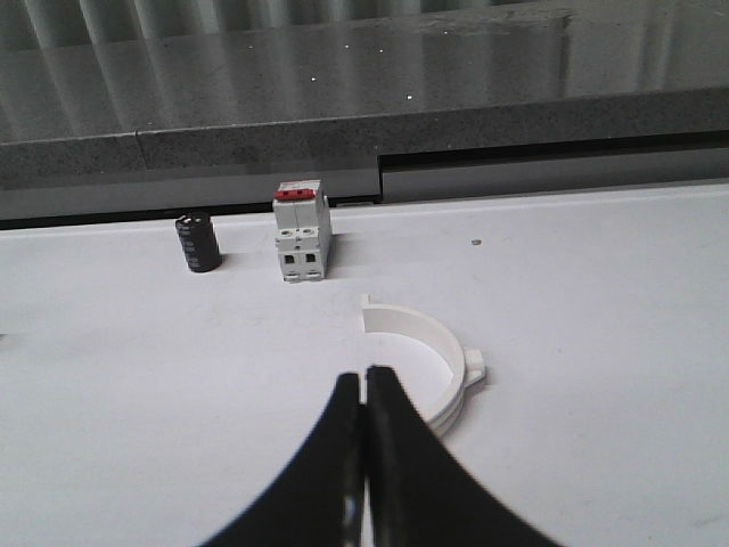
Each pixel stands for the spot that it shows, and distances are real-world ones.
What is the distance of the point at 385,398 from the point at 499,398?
25.9 cm

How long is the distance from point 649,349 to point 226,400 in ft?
0.895

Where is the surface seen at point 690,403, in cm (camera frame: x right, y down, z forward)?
(18.7, 8.1, 32.1)

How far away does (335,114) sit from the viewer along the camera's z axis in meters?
0.524

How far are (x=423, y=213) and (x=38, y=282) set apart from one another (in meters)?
0.361

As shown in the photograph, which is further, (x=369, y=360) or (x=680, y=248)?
(x=680, y=248)

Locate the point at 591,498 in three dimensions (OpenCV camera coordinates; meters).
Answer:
(0.113, 0.116, 0.277)

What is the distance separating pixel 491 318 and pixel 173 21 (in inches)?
37.91

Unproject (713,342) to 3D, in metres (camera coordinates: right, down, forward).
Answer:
(0.225, 0.052, 0.362)

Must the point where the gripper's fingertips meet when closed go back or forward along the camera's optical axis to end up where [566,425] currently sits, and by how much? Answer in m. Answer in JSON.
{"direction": "forward", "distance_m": 0.199}

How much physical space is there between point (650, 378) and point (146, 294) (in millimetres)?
382

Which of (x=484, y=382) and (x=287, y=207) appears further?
(x=287, y=207)

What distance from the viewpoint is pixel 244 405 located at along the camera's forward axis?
35.4cm

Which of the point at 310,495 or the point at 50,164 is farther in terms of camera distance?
the point at 50,164

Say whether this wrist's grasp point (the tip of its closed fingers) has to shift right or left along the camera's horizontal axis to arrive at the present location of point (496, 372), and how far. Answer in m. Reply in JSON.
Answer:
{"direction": "right", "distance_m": 0.083}

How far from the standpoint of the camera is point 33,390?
0.386 meters

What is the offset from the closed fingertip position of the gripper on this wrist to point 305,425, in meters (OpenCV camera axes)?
(-0.036, 0.066, 0.218)

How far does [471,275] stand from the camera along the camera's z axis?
0.454 metres

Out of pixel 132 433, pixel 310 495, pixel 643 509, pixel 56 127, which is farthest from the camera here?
pixel 56 127

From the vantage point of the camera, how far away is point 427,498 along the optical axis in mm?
70

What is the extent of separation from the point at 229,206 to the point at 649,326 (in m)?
0.409

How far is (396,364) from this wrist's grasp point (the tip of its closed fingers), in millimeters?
260

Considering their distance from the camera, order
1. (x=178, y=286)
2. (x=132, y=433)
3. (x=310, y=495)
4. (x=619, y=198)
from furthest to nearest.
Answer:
1. (x=619, y=198)
2. (x=178, y=286)
3. (x=132, y=433)
4. (x=310, y=495)

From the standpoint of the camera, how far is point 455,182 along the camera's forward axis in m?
0.564

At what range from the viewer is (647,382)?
1.110 feet

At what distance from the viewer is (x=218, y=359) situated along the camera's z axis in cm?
39.5

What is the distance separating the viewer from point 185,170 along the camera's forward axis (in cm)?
57.1
